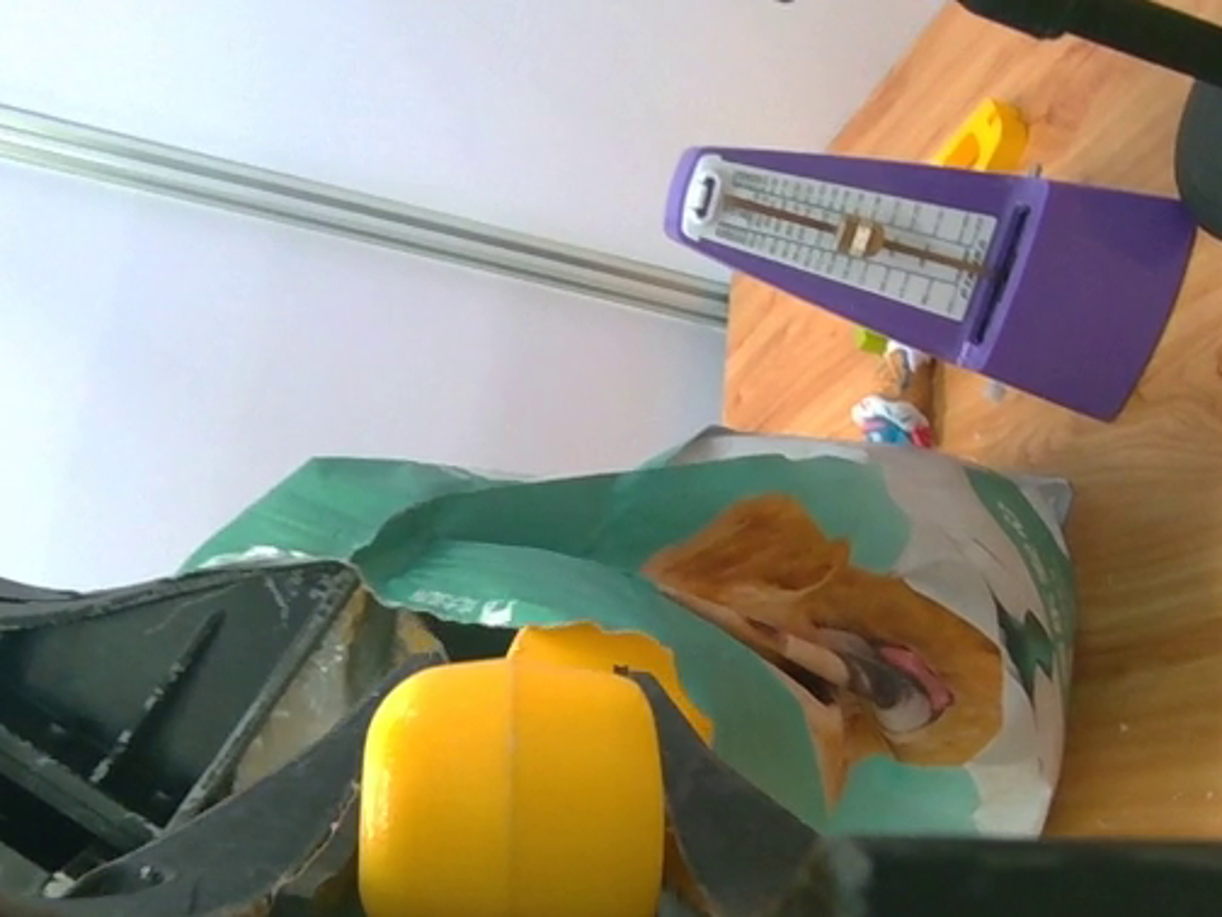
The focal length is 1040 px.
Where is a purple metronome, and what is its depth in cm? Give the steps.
Location: (1007, 270)
Edges: (684, 158), (1167, 319)
Apparent size = √((1167 − 684)² + (319 − 158)²) = 509 px
Real size ≈ 20.8 cm
Depth = focal length × real size / apparent size = 1040 × 20.8 / 509 = 42.5 cm
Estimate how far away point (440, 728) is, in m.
0.08
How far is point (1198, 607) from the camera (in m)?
0.38
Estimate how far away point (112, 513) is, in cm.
82.7
